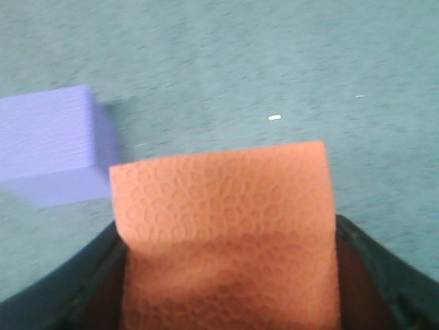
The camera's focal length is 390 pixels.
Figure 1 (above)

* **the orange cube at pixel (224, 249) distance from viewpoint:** 4 in
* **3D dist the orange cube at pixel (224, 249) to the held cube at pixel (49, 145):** 7 in
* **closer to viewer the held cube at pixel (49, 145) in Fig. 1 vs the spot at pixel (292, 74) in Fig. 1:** the held cube at pixel (49, 145) in Fig. 1
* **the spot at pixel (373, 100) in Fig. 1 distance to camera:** 12 in
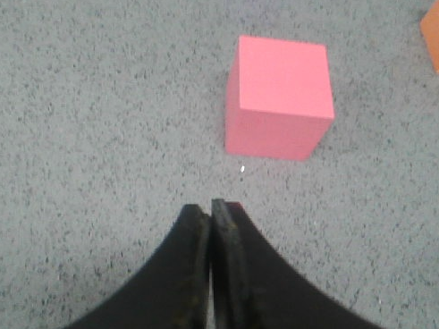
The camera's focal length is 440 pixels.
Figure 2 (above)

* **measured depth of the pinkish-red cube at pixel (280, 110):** 10 in
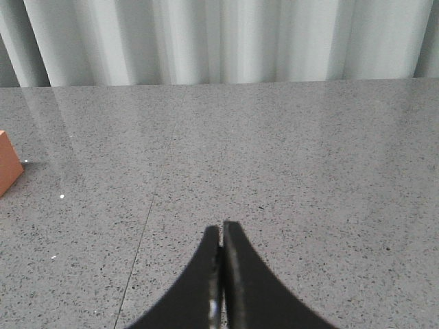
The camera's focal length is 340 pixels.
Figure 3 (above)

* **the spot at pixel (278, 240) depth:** 13 in
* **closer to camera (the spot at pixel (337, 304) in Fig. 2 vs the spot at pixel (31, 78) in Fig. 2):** the spot at pixel (337, 304) in Fig. 2
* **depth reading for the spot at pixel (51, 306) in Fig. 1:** 3 in
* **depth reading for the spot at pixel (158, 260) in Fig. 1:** 4 in
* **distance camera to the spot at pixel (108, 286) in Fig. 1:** 3 in
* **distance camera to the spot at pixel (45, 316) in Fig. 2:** 10 in
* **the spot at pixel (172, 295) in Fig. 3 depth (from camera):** 3 in
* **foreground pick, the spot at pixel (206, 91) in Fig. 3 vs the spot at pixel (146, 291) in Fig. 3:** the spot at pixel (146, 291) in Fig. 3
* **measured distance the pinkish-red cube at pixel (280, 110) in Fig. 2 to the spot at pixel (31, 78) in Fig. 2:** 7 in
